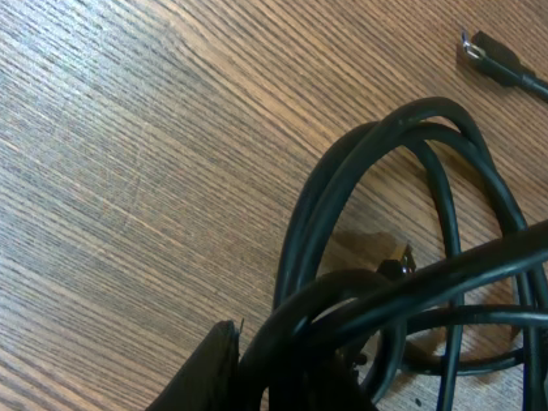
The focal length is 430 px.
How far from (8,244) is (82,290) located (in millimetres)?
30

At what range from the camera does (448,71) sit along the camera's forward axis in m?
0.17

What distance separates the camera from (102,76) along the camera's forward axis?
14.7 cm

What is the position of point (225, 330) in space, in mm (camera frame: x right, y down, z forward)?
(-10, 26, 87)

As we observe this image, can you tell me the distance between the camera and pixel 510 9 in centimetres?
16.6

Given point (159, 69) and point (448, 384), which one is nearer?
point (159, 69)

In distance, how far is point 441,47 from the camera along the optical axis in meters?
0.16

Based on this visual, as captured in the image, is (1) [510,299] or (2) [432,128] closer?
(2) [432,128]

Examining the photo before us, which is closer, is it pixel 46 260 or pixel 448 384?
pixel 46 260

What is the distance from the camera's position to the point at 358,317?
0.248 feet

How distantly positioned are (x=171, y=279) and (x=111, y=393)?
49mm

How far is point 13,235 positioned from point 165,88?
0.07 meters

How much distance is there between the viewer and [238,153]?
157mm

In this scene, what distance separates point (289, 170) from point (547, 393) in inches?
5.48

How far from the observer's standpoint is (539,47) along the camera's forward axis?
17.0 cm

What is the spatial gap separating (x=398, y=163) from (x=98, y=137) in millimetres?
113

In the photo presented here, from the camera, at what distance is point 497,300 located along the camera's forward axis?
0.18m

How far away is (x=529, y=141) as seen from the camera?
0.571 ft

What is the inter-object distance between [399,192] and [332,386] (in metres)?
0.12

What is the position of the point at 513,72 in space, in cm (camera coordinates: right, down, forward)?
(9.5, -5.3, 16.6)

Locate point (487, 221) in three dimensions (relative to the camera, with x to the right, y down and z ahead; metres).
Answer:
(0.088, 0.006, 0.175)
